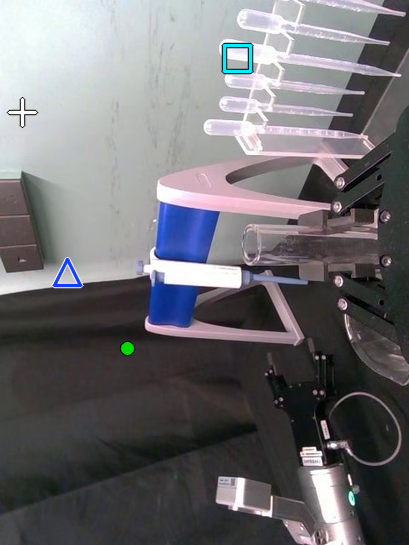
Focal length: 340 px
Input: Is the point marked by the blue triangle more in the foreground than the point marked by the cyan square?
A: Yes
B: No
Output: B: No
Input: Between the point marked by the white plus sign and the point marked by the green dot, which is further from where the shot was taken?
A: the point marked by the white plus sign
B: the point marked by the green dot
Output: B: the point marked by the green dot
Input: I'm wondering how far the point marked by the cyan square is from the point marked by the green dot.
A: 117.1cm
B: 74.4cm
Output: B: 74.4cm
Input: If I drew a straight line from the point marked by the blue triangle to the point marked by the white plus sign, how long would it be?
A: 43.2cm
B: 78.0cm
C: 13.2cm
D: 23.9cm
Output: A: 43.2cm
